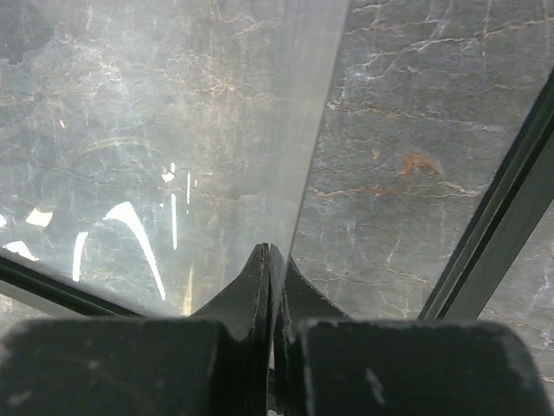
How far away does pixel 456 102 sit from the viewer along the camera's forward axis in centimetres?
17.3

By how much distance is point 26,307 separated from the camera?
31.1cm

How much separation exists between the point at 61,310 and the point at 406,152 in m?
0.27

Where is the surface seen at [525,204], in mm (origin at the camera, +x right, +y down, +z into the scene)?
(120, -2, 180)

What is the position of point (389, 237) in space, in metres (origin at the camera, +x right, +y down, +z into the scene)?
(0.061, 0.016, 0.205)

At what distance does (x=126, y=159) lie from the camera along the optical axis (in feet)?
0.75

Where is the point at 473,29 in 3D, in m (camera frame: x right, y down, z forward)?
(0.084, -0.077, 0.160)

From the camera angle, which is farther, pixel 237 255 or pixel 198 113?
pixel 237 255

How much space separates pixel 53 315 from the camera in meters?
0.29

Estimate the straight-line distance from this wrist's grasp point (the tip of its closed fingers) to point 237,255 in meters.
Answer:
0.09

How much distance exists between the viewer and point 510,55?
6.32 inches

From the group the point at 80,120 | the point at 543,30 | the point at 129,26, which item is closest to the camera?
the point at 543,30

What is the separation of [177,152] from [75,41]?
0.08m

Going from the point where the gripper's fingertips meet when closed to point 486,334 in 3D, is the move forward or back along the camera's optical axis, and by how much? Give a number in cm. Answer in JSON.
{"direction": "back", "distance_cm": 11.7}

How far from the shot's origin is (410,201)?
0.20 metres

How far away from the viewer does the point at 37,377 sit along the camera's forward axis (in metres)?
0.03

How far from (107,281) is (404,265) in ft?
0.68

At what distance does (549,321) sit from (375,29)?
17.8cm

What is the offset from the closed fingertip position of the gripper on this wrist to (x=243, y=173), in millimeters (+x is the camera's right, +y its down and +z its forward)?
(-17, -37, 64)

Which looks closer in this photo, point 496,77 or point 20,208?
point 496,77

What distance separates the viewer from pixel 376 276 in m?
0.22

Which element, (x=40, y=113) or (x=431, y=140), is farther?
(x=40, y=113)

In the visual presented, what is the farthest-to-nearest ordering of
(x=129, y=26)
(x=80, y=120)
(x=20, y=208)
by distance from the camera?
(x=20, y=208) → (x=80, y=120) → (x=129, y=26)

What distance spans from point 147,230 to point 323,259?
117 mm

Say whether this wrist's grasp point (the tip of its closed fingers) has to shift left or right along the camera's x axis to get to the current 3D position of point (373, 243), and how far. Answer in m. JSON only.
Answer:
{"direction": "right", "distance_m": 0.056}

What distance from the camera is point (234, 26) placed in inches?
7.28
